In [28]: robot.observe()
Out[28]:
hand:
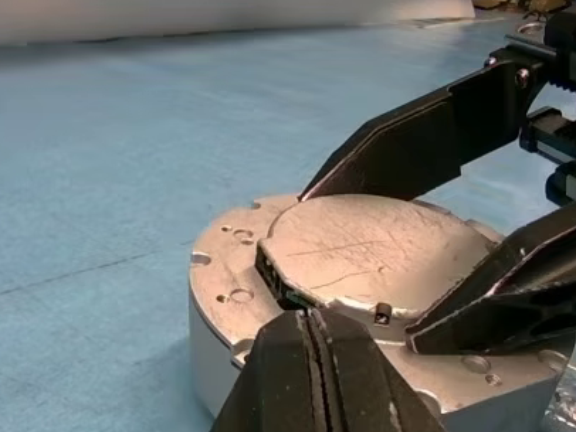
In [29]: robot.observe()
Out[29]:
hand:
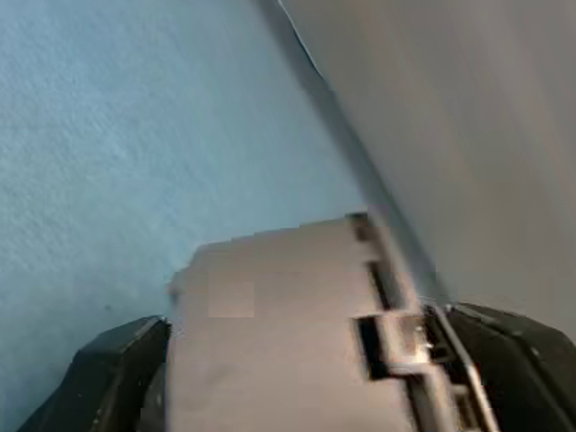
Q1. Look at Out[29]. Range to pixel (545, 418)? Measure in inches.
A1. 2.7in.

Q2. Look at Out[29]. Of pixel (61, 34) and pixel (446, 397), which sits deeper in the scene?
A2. Pixel (61, 34).

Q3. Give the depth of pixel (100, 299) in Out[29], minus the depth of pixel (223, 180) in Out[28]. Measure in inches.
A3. -6.8in.

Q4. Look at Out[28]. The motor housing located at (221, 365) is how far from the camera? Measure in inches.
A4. 4.4in.

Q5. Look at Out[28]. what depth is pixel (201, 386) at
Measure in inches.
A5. 5.0in.

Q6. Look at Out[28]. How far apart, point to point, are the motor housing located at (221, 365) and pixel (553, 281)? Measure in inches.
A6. 2.5in.

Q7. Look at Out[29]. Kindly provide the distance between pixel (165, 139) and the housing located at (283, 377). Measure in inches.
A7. 4.7in.

